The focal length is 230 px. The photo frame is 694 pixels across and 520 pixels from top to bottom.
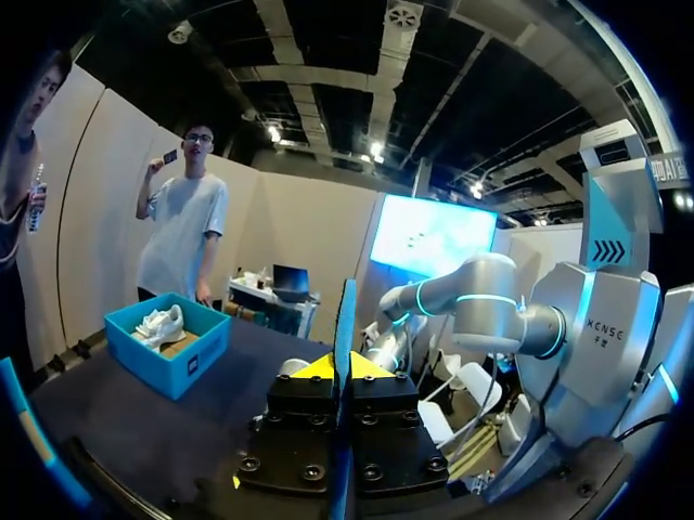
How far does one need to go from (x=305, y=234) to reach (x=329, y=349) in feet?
5.329

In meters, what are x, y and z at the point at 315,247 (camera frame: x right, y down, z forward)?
(-0.317, -0.193, 2.440)

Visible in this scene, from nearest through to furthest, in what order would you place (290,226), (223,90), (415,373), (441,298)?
(441,298), (415,373), (290,226), (223,90)

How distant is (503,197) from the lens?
17.762ft

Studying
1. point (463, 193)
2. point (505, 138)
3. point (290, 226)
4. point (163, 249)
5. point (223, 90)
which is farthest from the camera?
point (463, 193)

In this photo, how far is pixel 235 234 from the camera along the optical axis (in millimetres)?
2503

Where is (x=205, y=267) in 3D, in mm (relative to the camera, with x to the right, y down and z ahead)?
(-705, 8, 1010)

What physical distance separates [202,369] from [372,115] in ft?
17.982

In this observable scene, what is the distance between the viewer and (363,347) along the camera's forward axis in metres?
1.798

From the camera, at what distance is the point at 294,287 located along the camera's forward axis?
2030mm

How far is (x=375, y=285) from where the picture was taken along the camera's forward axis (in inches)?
91.83

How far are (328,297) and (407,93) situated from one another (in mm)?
4082

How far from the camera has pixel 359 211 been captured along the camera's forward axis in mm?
2347

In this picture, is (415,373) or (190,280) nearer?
(190,280)

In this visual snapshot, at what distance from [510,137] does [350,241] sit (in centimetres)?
441.0

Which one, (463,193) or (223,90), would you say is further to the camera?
(463,193)

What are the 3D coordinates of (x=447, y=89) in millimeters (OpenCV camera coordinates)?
(1874, -3218, 2940)

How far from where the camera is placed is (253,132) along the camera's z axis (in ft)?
19.062

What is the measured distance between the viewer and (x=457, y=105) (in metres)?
3.247

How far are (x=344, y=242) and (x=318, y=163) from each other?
525.3 centimetres

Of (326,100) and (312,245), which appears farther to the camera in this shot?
(326,100)

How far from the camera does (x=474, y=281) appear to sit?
0.358 m

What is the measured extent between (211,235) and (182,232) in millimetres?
169
